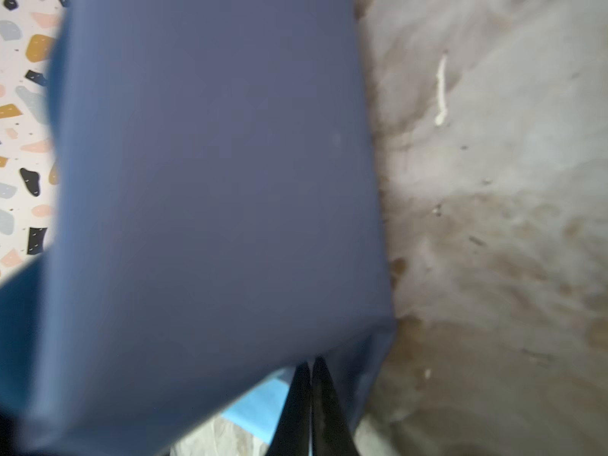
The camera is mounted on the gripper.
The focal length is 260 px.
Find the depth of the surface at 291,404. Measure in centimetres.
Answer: Around 7.1cm.
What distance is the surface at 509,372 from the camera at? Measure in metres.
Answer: Looks like 0.059m.
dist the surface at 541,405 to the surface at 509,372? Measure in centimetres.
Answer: My estimate is 0.7cm.
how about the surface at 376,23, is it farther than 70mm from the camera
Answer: Yes
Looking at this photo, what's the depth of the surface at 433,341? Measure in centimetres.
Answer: I'd say 7.3cm.
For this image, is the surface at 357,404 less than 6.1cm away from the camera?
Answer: No
